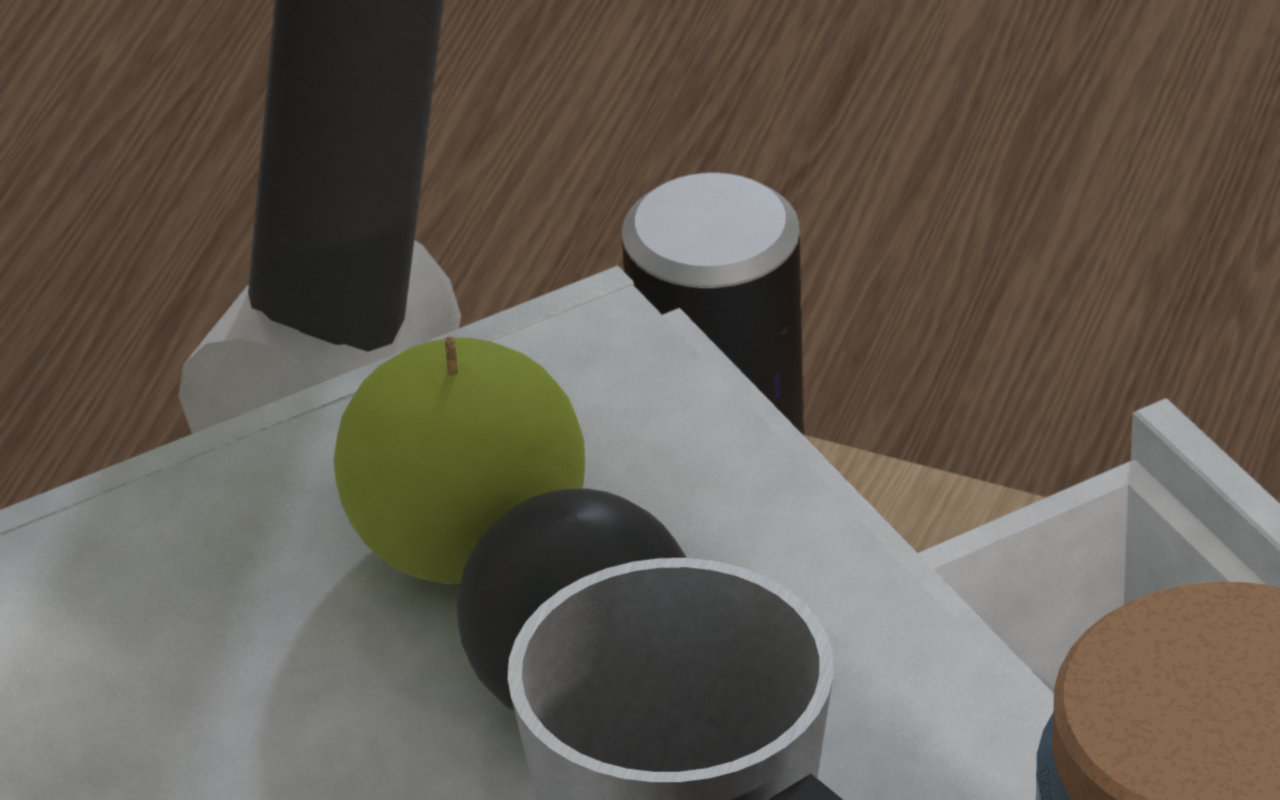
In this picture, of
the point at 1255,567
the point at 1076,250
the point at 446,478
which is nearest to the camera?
the point at 446,478

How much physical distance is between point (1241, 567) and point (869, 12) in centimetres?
147.9

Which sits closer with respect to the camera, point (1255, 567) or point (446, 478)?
point (446, 478)

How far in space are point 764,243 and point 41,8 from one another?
4.941 ft

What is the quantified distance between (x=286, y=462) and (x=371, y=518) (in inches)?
2.74

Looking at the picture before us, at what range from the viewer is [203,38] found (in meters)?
2.834

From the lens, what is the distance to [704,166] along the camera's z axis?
8.928 ft

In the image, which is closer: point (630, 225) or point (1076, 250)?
point (630, 225)

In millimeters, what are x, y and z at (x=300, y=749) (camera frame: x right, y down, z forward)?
(-81, 83, 1143)

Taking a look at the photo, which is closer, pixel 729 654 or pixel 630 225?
pixel 729 654

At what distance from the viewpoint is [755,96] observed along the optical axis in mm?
2770

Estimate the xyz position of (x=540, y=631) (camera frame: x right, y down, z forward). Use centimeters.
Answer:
(-2.2, 5.0, 104.9)

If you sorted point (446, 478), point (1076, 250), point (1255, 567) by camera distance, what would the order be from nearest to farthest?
point (446, 478) < point (1255, 567) < point (1076, 250)

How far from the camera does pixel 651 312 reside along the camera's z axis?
1.263 meters

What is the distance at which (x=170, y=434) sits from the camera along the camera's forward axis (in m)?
2.560

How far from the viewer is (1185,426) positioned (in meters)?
1.398

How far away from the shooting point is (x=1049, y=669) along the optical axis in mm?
1436

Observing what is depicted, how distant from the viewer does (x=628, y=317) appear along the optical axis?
49.70 inches

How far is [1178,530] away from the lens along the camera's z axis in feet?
4.560

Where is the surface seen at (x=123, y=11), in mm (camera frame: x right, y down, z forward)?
(-307, -231, 2859)

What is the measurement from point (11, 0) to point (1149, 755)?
6.643 feet

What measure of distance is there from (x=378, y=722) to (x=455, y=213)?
1.559 meters

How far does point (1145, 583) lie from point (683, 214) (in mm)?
175
